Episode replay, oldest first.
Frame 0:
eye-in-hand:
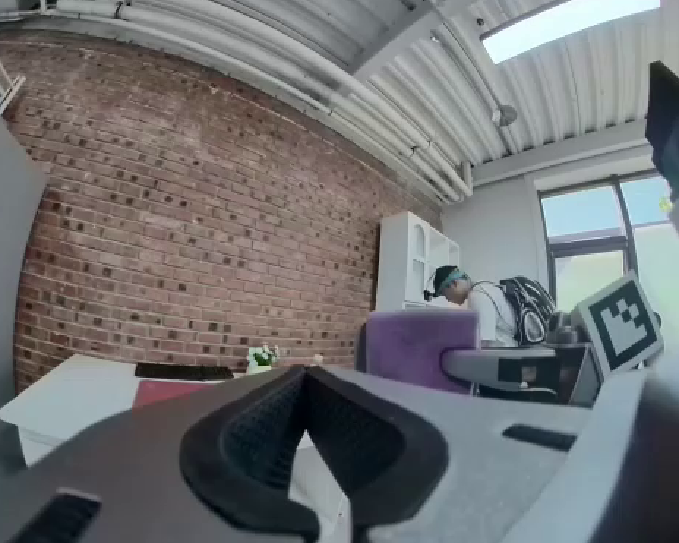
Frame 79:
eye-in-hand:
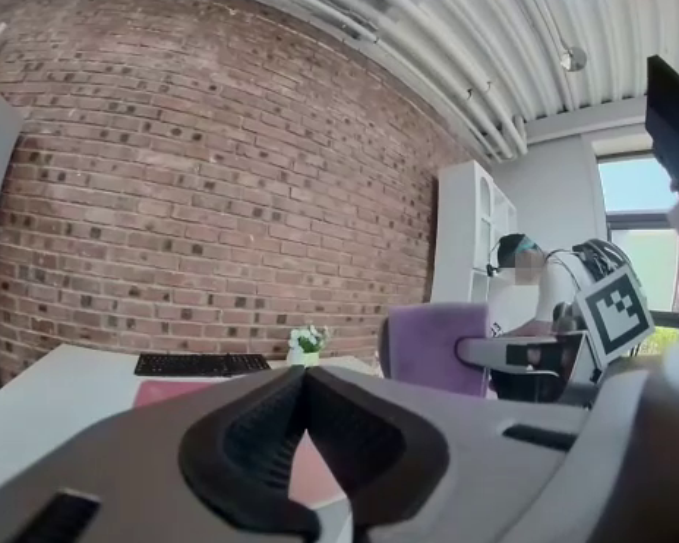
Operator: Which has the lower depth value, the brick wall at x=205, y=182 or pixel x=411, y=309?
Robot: pixel x=411, y=309
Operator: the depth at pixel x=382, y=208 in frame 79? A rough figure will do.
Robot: about 1.18m
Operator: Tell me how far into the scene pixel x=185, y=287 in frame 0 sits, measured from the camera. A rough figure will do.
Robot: about 0.90m
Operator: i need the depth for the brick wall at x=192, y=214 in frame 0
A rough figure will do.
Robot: about 0.93m
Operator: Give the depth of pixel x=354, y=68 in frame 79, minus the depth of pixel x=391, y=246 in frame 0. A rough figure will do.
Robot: -0.67m
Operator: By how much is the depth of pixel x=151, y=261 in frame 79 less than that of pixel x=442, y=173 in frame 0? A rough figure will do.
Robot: 1.66m
